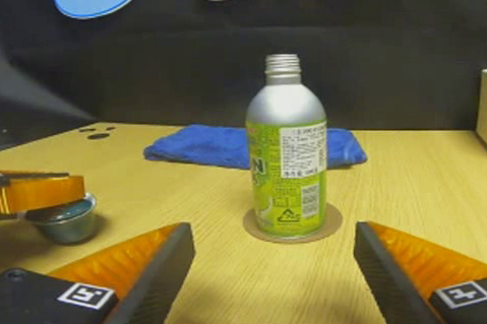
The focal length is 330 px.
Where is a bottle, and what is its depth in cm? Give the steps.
Position in the image: (284, 115)
Edge pixels: (249, 146), (326, 146)
Span in pixels = 326 - 249 = 77 px
Actual span ≈ 5.9 cm
Distance = focal length * actual span / span in pixels = 330 * 5.9 / 77 = 25.3 cm
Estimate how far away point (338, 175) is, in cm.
41.2
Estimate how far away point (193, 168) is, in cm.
45.8
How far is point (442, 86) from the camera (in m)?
0.529
